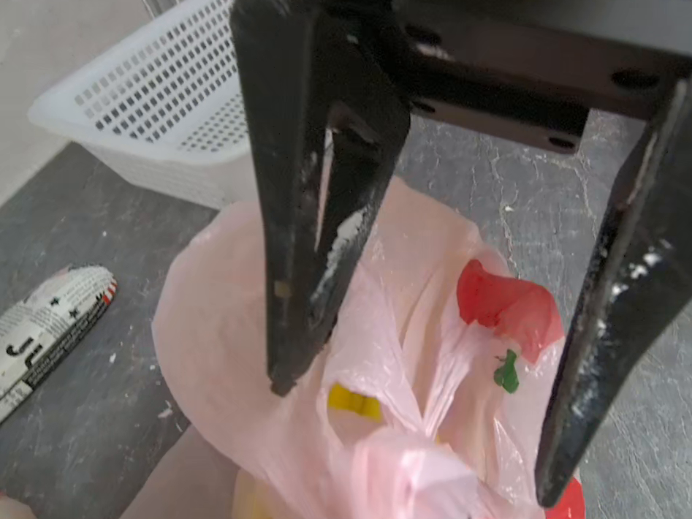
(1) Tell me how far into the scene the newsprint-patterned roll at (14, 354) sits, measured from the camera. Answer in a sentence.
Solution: In this image, the depth of the newsprint-patterned roll at (14, 354) is roughly 405mm.
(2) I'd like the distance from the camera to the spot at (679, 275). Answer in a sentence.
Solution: Along the camera's viewing axis, the spot at (679, 275) is 71mm out.
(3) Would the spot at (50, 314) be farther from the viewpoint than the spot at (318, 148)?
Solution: yes
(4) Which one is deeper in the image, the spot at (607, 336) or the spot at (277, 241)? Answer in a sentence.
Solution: Of the spot at (277, 241) and the spot at (607, 336), the one farther from the camera is the spot at (277, 241).
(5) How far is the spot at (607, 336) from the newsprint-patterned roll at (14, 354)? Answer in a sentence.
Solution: Measured point to point, the spot at (607, 336) and the newsprint-patterned roll at (14, 354) are 433mm apart.
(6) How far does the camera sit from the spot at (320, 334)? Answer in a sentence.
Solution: The spot at (320, 334) has a depth from the camera of 129mm.
